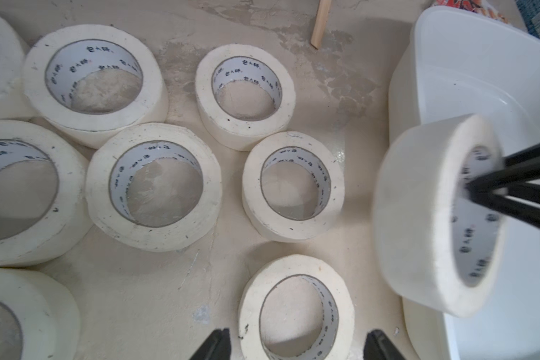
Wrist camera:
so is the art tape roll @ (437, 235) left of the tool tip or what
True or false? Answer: false
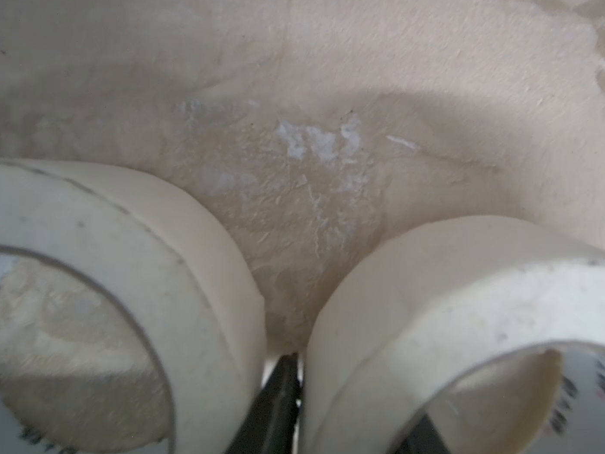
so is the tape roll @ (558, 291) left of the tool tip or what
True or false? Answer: false
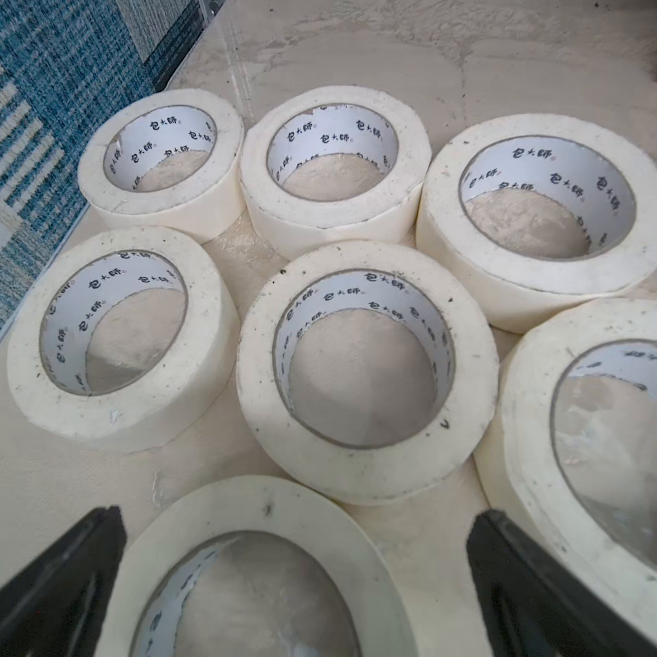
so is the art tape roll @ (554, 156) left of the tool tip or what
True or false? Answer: false
